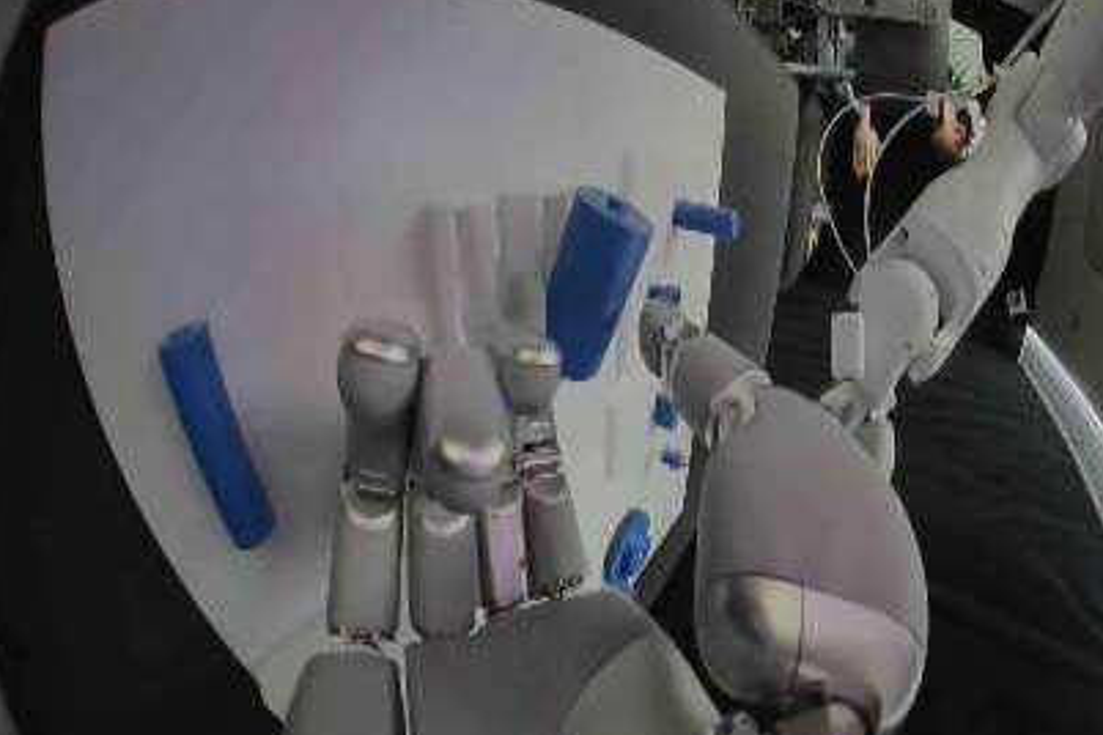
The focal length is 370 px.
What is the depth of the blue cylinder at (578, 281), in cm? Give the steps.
Physical size ~ 2.9 cm
Edge pixels: (552, 273), (625, 296)
Size in the image = sqrt((625 - 552)**2 + (296 - 273)**2) = 77 px
Depth = focal length * physical size / size in the image = 370 * 2.9 / 77 = 13.9 cm
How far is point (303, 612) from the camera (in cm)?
10.4
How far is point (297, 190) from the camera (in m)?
0.079
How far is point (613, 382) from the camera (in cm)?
23.6
